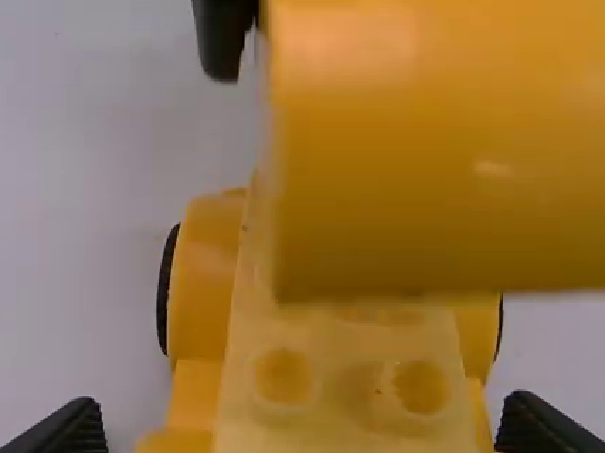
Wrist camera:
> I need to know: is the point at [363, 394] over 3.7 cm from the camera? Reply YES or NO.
YES
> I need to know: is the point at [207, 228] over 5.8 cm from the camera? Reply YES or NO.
YES
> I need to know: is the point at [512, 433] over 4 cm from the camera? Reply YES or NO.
YES
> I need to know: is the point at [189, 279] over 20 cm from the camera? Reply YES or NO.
NO
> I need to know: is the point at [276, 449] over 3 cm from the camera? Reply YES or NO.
YES
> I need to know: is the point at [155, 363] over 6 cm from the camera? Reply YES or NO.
YES
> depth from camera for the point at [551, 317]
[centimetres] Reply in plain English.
Seen from the camera, the point at [551, 317] lies at a depth of 12.7 cm.
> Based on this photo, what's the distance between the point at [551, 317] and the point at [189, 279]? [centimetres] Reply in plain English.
Measured point to point, the point at [551, 317] and the point at [189, 279] are 8.5 cm apart.
